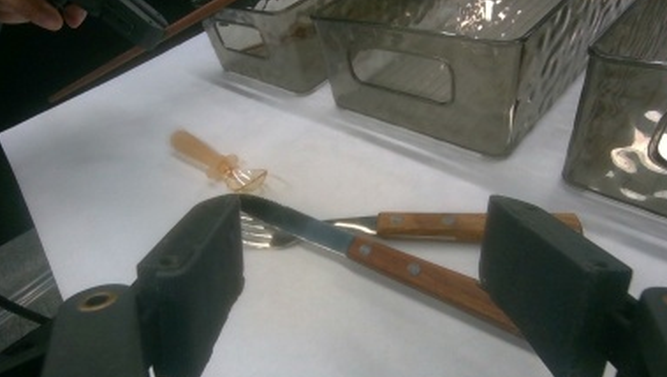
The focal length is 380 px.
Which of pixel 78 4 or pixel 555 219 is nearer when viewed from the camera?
pixel 555 219

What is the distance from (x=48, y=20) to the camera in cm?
26.9

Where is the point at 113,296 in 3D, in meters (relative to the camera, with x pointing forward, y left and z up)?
(0.063, 0.037, -0.018)

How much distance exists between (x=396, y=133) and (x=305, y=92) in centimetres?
11.1

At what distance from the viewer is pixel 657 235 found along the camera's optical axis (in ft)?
0.595

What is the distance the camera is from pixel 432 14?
384mm

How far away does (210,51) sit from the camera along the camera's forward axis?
48.2 centimetres

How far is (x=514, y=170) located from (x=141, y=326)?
22.2 cm

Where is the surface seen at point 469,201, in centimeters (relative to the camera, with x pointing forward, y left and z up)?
(22.0, -7.8, -0.8)

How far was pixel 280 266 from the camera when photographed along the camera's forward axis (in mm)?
216

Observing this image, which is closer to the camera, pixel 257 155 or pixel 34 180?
pixel 257 155

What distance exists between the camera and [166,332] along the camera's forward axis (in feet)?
0.215

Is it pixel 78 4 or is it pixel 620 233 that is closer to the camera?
pixel 620 233

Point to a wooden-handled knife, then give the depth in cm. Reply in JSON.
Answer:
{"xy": [412, 266], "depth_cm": 18.3}

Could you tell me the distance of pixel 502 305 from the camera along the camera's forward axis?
0.306 ft

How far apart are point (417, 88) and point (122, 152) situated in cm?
27.0

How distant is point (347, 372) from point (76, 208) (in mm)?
258

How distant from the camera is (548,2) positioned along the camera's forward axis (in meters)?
0.376
